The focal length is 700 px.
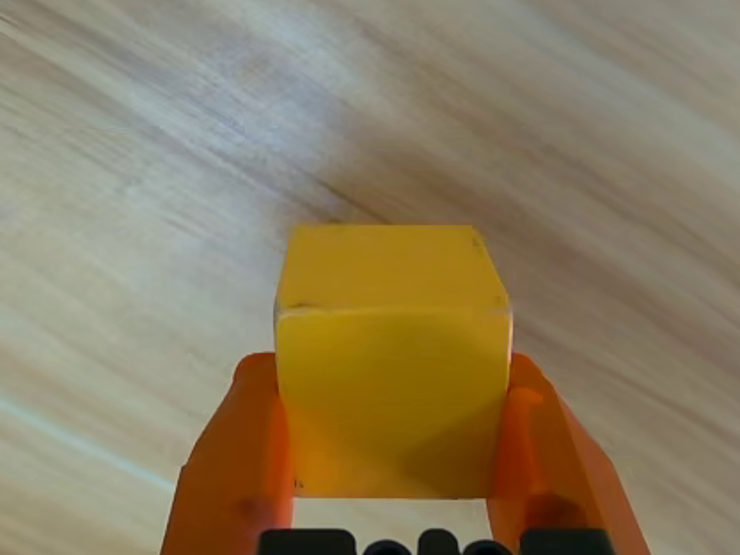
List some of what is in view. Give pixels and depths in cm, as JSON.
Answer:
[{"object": "yellow cube", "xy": [396, 351], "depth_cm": 12.1}]

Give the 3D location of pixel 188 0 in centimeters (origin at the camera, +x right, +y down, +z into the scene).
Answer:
(-4.0, -6.1, 15.9)

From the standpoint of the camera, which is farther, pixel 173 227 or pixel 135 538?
pixel 135 538

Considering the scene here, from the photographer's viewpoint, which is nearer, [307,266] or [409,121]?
[307,266]

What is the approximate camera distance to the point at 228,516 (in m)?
0.096

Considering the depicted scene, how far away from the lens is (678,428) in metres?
0.198

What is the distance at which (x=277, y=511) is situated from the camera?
0.334 feet

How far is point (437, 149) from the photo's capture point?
170 mm

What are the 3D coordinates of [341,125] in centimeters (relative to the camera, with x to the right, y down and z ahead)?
(-0.7, -3.6, 16.8)

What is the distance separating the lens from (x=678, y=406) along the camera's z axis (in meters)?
0.195

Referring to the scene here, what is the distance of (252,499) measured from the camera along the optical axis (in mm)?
99

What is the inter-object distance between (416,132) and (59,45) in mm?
84

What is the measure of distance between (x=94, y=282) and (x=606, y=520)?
14.0 cm

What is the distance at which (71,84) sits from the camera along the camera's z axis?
0.540 ft

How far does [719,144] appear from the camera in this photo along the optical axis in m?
0.170

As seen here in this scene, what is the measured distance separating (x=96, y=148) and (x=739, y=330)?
17.2 cm

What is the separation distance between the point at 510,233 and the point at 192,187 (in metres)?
0.080

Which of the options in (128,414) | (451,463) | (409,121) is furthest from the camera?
(128,414)
